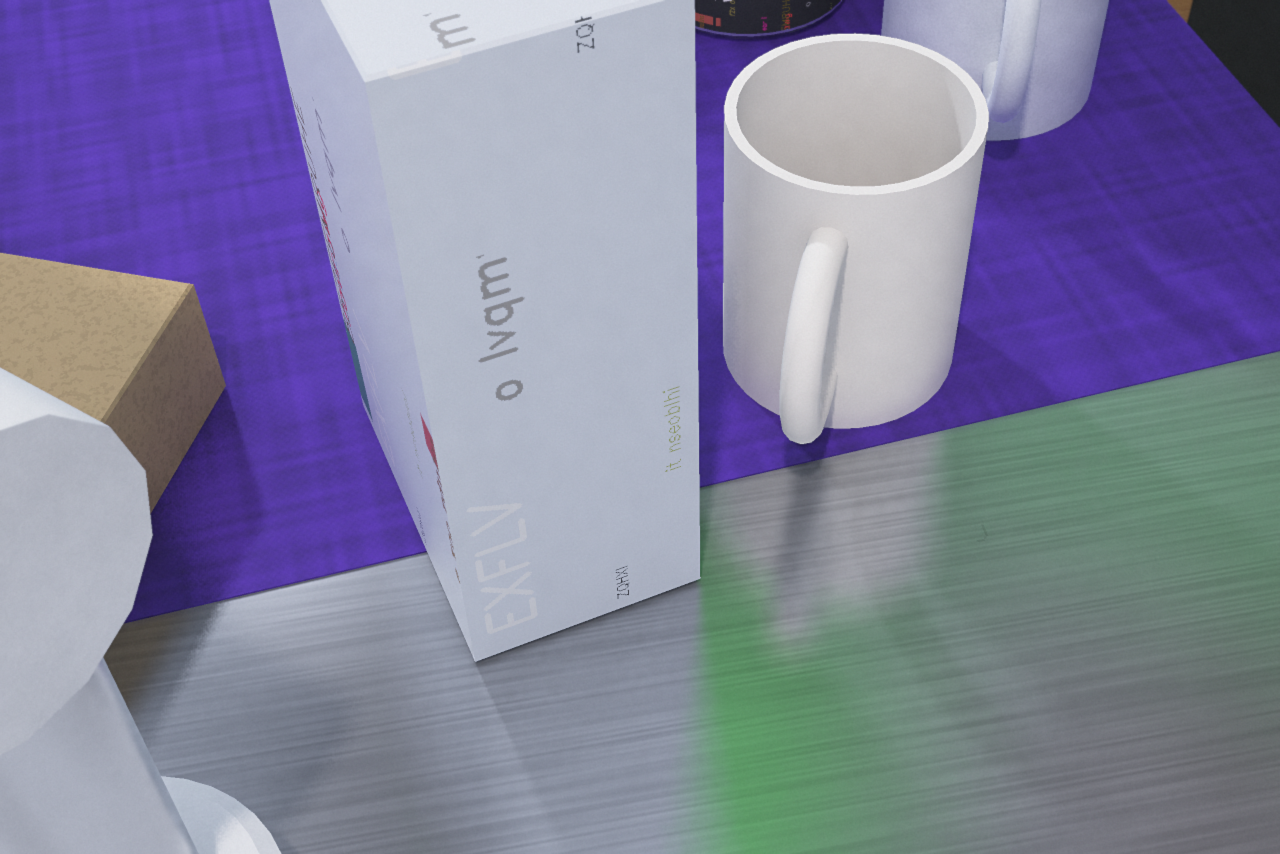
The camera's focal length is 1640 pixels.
Input: how far pixel [183, 831] from pixel [341, 777]
[a] 10.9 centimeters [b] 23.9 centimeters [c] 16.1 centimeters [d] 7.4 centimeters
Output: d
Input: The mug at [847, 232] is how far from the camera?
[a] 73.7 centimeters [b] 40.1 centimeters
Output: b
Input: Which sits closer to the camera, pixel [900, 407] or pixel [416, 383], in this frame?
[a] pixel [900, 407] [b] pixel [416, 383]
Output: b
Input: Pixel [183, 831] is less than 20 centimeters from camera, true?
[a] No [b] Yes
Output: a
